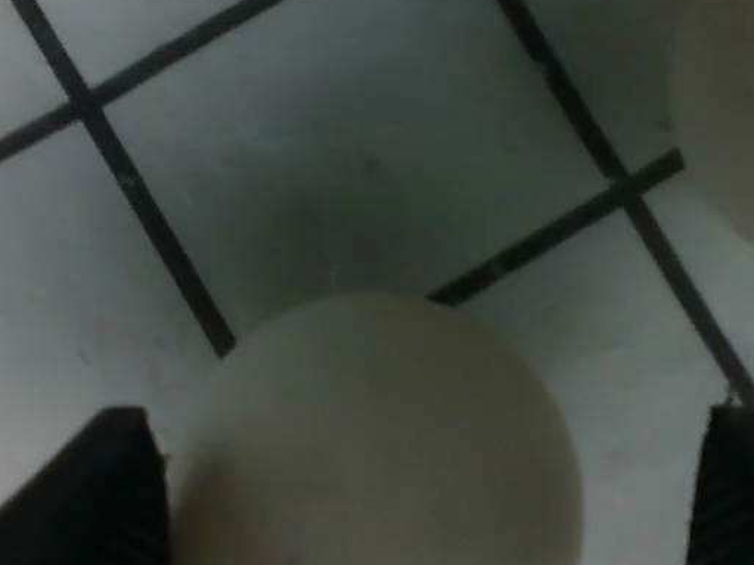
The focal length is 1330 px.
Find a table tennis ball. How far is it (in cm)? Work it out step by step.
Position in the image: (377, 486)
Edge pixels: (173, 491), (580, 491)
Span in pixels = 580 - 173 = 407 px
Physical span ≈ 3.6 cm
Depth = focal length × physical span / span in pixels = 1330 × 3.6 / 407 = 11.8 cm
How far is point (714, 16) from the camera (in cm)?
12.7
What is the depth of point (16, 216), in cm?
14.7
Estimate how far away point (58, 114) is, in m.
0.148
